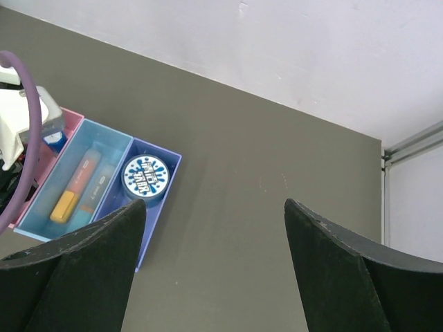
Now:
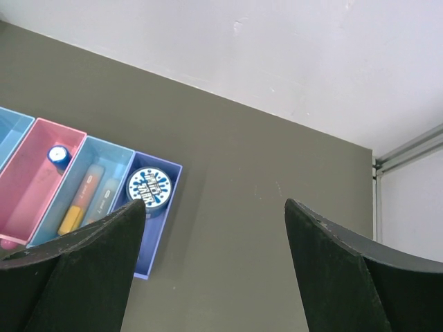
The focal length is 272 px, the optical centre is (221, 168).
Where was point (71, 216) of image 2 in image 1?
[64, 202]
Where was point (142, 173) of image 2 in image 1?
[139, 160]
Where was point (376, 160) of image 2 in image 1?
[386, 150]
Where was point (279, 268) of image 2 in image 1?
[281, 261]
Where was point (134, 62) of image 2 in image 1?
[135, 46]
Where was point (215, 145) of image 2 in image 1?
[217, 133]
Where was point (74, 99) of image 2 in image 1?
[72, 83]
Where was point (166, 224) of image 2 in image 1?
[161, 214]
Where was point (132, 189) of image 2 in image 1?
[127, 177]
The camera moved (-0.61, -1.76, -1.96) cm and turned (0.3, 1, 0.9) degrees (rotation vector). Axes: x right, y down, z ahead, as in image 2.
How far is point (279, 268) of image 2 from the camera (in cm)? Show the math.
Match in image 1: (281, 261)
Lens distortion: small
Corrected for the turn = (281, 261) rotated by (-0.3, -1, -0.9) degrees = (278, 261)
Disparity in y = 261 - 268 = -7 px, too small to triangulate
Depth ≈ 46.0 cm
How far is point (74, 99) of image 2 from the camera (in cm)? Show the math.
Match in image 1: (72, 83)
Lens distortion: small
Corrected for the turn = (72, 83) rotated by (-0.3, -1, -0.9) degrees = (65, 86)
Disparity in y = 86 - 99 = -13 px
Pixels from centre = 86 - 168 = -82 px
Depth = (focal length × move down - pixels from centre × move ahead) / disparity = (272 × (-1.76) - (-82) × (-1.96)) / (-13) = (-478.72 - 160.72) / (-13) = -639.44 / (-13) = 49.2 cm
